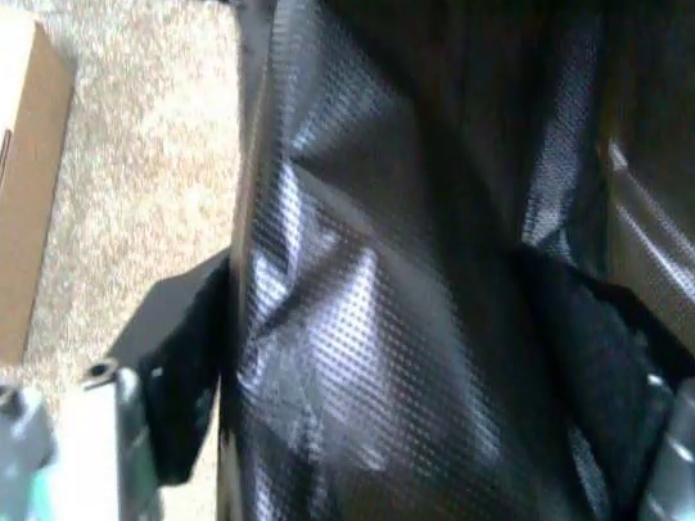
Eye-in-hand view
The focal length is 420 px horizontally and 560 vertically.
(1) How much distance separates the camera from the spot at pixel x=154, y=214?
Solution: Measured from the camera, the spot at pixel x=154, y=214 is 34.3 centimetres away.
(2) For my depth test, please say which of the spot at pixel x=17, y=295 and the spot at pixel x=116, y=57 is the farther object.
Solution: Of the spot at pixel x=17, y=295 and the spot at pixel x=116, y=57, the one farther from the camera is the spot at pixel x=116, y=57.
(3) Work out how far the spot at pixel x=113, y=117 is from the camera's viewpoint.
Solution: Along the camera's viewing axis, the spot at pixel x=113, y=117 is 35.4 centimetres out.
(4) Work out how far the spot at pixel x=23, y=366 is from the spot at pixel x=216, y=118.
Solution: A string stretched from the spot at pixel x=23, y=366 to the spot at pixel x=216, y=118 would measure 20.7 centimetres.
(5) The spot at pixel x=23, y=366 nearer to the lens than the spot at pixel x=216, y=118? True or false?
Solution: True.
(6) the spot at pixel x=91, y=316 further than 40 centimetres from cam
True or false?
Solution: False.
